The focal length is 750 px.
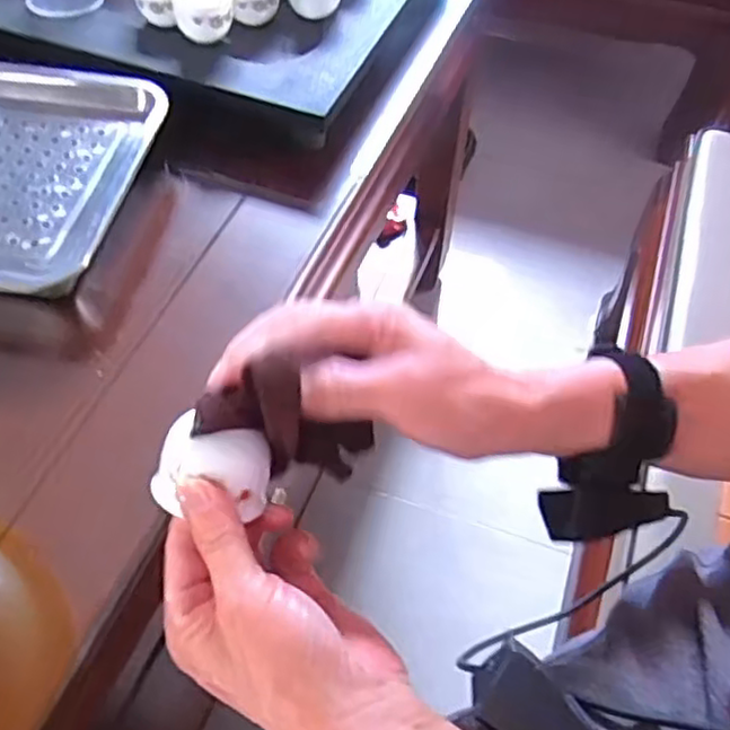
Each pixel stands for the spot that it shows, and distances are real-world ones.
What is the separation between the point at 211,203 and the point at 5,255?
0.159 m

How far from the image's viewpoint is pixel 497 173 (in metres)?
1.414

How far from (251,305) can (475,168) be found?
3.062 feet

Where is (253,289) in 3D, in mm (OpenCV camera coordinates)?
(-88, -61, 592)

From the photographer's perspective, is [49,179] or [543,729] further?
[49,179]

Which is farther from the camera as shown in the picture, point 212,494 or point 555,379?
point 555,379

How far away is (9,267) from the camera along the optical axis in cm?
53.4

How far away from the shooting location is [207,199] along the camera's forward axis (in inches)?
24.16

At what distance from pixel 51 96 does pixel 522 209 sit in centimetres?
100.7

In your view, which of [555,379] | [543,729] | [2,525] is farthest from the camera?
[2,525]

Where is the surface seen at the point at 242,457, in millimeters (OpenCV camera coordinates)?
(-57, 42, 350)

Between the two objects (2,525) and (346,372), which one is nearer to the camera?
(346,372)

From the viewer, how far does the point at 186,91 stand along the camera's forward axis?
0.635 meters

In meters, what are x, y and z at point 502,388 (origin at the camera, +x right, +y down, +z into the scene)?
(0.066, 0.010, 0.361)

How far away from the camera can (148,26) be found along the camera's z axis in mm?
668

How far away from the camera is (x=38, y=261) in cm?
54.2

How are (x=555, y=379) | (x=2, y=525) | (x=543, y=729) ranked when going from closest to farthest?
(x=543, y=729) → (x=555, y=379) → (x=2, y=525)

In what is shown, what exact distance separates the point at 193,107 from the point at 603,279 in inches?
31.45

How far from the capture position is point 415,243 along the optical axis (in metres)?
1.087

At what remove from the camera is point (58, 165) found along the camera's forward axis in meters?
0.596

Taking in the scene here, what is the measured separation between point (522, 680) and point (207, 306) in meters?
0.373

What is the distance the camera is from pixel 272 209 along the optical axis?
2.002 ft

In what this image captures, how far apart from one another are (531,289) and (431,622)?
565 millimetres
